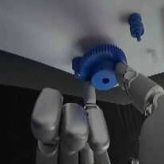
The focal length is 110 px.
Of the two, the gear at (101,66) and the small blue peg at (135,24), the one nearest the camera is the small blue peg.
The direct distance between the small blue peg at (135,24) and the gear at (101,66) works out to 0.052 meters.
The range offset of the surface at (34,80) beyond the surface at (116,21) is 0.135 meters.
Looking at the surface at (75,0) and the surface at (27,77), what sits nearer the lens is the surface at (75,0).
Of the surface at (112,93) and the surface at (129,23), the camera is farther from the surface at (112,93).
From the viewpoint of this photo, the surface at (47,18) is 0.098 meters away.
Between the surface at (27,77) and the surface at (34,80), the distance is 0.020 meters.
